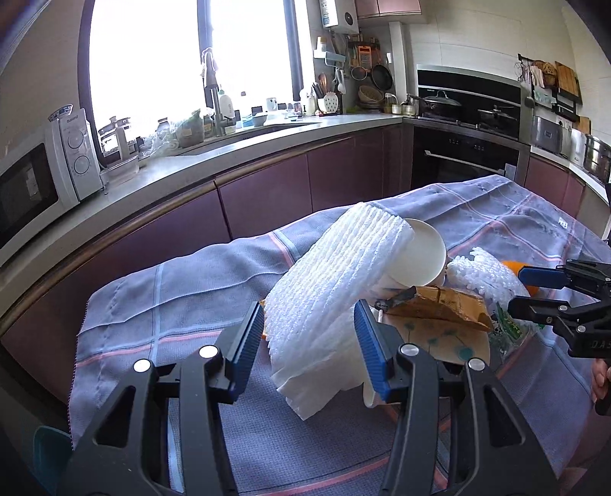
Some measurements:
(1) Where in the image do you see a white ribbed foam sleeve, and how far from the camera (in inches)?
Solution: (328, 275), 5.6 in
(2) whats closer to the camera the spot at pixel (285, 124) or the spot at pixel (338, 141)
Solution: the spot at pixel (338, 141)
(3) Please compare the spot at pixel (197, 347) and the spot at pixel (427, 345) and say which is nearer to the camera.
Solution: the spot at pixel (427, 345)
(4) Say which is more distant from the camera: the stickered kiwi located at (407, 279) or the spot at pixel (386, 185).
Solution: I can't spot any stickered kiwi.
